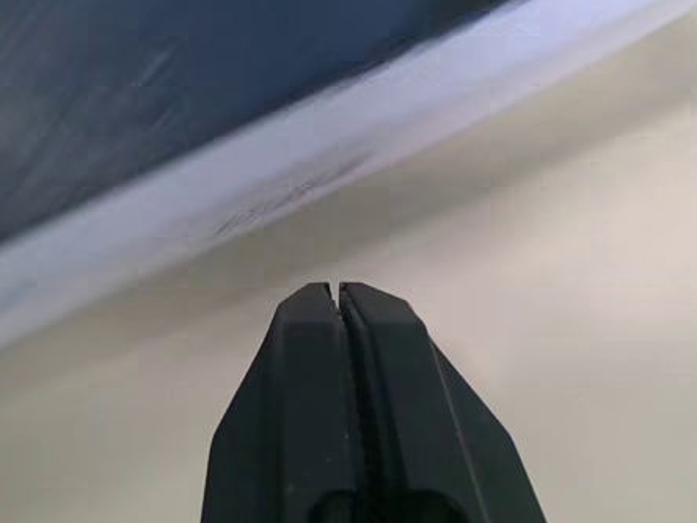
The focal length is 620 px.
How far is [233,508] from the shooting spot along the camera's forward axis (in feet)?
0.20

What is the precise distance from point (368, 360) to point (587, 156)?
0.08 metres

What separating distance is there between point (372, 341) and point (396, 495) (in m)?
0.02

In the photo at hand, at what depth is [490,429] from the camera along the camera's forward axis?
0.07m

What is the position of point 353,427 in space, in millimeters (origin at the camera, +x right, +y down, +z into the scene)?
(1, 18, 68)

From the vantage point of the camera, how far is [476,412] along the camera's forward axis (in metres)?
0.07

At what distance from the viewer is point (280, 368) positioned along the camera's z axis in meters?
0.07

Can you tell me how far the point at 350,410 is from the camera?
0.227ft

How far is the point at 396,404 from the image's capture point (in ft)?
0.22

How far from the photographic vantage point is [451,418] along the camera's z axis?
0.222ft

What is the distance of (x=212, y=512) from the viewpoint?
59 millimetres

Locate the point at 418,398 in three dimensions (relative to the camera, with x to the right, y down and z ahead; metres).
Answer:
(0.007, 0.015, 0.069)

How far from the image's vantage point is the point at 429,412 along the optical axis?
6.8 centimetres

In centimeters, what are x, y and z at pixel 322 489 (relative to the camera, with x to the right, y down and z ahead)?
(-0.3, 2.2, 5.9)
